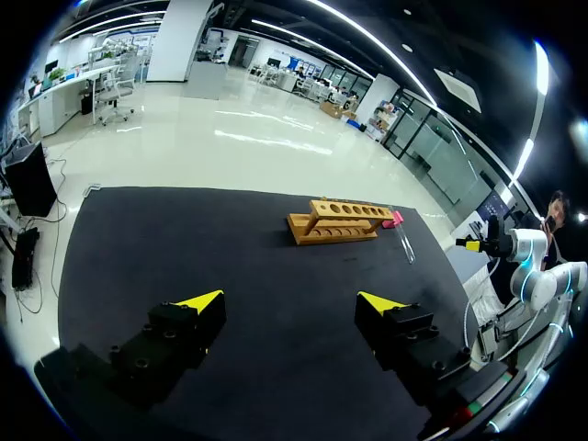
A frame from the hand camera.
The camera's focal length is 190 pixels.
<question>Of the two, the surface at x=224, y=156 and the surface at x=331, y=347, which is closest to the camera? Answer in a sentence.</question>
<answer>Looking at the surface at x=224, y=156 and the surface at x=331, y=347, the camera sits closer to the surface at x=331, y=347.</answer>
<question>How far is the surface at x=226, y=347 from where the picture was taken (feet)? Answer in a sentence.</question>
<answer>The photo places the surface at x=226, y=347 at a depth of 0.6 ft.</answer>
<question>Tell me how far into the scene the surface at x=445, y=157 sits, measured from the camera. (Unit: feet) Answer in a sentence.</question>
<answer>Seen from the camera, the surface at x=445, y=157 lies at a depth of 13.7 ft.</answer>
<question>How far back from the lens is the surface at x=182, y=116 (feet)? Answer in a sentence.</question>
<answer>The estimated depth of the surface at x=182, y=116 from the camera is 6.8 ft.</answer>
<question>At what distance from the camera does the surface at x=409, y=141 appear (feet)? Answer in a sentence.</question>
<answer>Measured from the camera, the surface at x=409, y=141 is 16.4 ft away.</answer>
<question>Tell me the distance between the surface at x=401, y=108 and the surface at x=331, y=347. (Unit: feet) Answer in a sentence.</question>
<answer>The direct distance between the surface at x=401, y=108 and the surface at x=331, y=347 works out to 23.3 ft.</answer>
<question>Check whether the distance from the camera to the surface at x=401, y=108 exceeds 40 ft. Write 1 for yes and 0 for no.</question>
<answer>0</answer>
